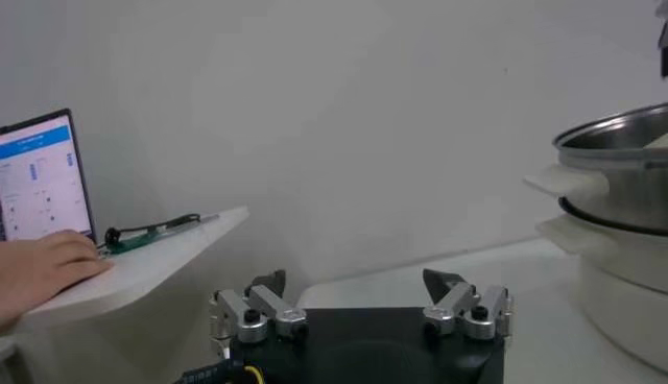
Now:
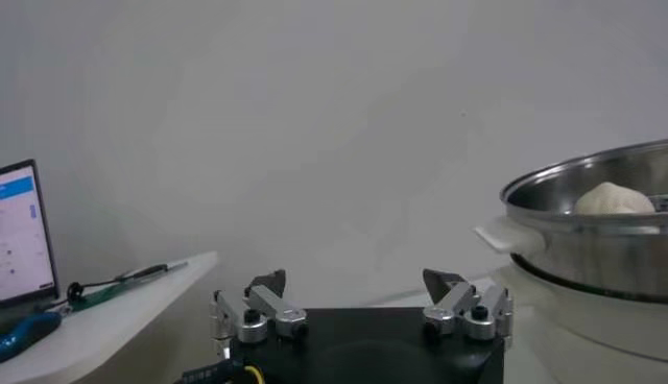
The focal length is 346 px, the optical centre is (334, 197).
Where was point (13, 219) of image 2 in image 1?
[51, 167]
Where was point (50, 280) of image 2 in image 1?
[88, 227]
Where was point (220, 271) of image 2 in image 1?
[249, 227]
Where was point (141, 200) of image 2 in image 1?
[172, 154]
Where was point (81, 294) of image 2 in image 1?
[118, 239]
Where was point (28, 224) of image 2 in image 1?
[66, 173]
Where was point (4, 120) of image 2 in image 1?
[40, 71]
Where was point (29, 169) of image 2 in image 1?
[65, 118]
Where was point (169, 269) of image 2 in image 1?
[201, 220]
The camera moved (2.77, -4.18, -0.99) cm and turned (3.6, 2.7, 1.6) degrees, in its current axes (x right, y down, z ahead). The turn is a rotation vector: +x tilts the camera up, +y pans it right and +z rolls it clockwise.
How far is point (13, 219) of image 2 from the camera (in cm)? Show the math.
In image 1: (51, 167)
Lens distortion: small
Without the rotation = (51, 167) rotated by (-3.6, -2.7, -1.6) degrees = (23, 196)
Disparity in y = 196 - 219 = -23 px
Pixels from centre = 196 - 197 = -1 px
Depth = (focal length * move down - pixels from centre * move ahead) / disparity = (346 * (-4.18) - (-1) * (-0.99)) / (-23) = (-1446.28 - 0.99) / (-23) = -1447.27 / (-23) = 62.9 cm
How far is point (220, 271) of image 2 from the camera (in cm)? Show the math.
In image 1: (249, 227)
Lens distortion: small
Without the rotation = (249, 227) rotated by (-3.6, -2.7, -1.6) degrees = (232, 252)
Disparity in y = 252 - 271 = -19 px
Pixels from centre = 252 - 197 = 55 px
Depth = (focal length * move down - pixels from centre * move ahead) / disparity = (346 * (-4.18) - 55 * (-0.99)) / (-19) = (-1446.28 - (-54.45)) / (-19) = -1391.83 / (-19) = 73.3 cm
